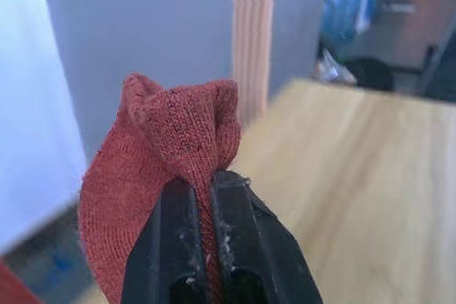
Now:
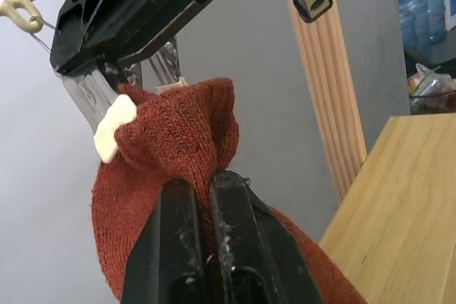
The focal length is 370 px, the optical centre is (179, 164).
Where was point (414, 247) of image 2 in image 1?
[283, 186]
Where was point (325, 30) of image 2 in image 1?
out of view
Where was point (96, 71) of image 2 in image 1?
moved
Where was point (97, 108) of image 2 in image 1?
moved
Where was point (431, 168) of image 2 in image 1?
[313, 129]
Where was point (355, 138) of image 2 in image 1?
[260, 84]
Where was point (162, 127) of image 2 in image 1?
moved
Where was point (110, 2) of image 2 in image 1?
moved
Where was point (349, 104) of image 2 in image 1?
[264, 50]
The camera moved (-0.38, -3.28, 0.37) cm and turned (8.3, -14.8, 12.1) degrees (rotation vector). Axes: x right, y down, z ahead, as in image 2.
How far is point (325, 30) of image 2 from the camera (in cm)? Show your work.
In image 1: out of view, so can't triangulate
Depth by eye ≈ 36.4 cm
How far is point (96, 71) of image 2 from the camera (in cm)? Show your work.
In image 1: it moved, so can't triangulate
Depth by eye ≈ 12.3 cm
